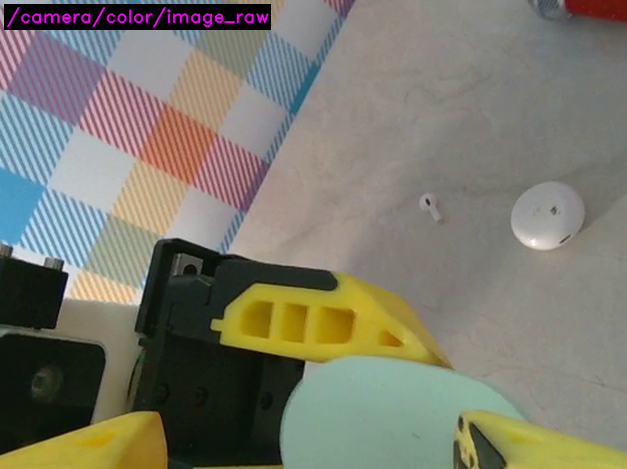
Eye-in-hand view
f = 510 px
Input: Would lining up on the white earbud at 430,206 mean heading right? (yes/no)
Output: Yes.
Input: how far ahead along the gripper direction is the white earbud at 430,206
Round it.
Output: 35 cm.
